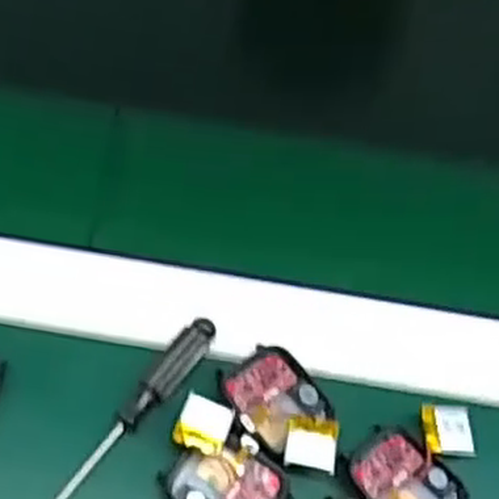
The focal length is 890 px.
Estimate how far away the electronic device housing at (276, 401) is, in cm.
37.2
